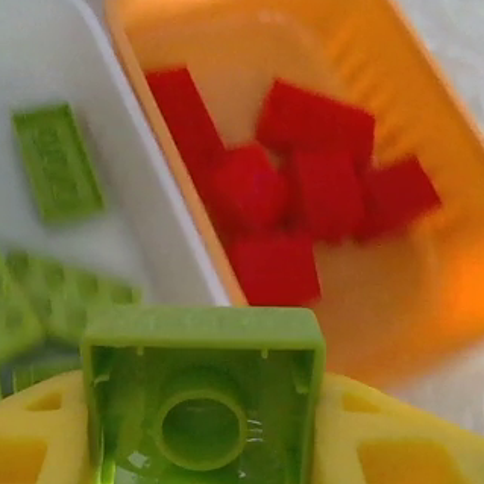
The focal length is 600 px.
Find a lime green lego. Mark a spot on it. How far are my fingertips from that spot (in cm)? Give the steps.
Where the fingertips would meet: pixel (199, 409), depth ≈ 9.4 cm
Lime green lego: pixel (202, 395), depth ≈ 7.6 cm
Forward = object depth - fingertip depth = 7.6 - 9.4 = -1.8 cm
Right of the fingertips ≈ 0.0 cm
Down from the fingertips ≈ -0.8 cm
Total distance = sqrt(forward^2 + right^2 + down^2) = sqrt((-1.8)^2 + 0.0^2 + (-0.8)^2) = 2.0 cm
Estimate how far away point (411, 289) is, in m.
0.328
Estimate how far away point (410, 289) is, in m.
0.328
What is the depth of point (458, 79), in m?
0.412
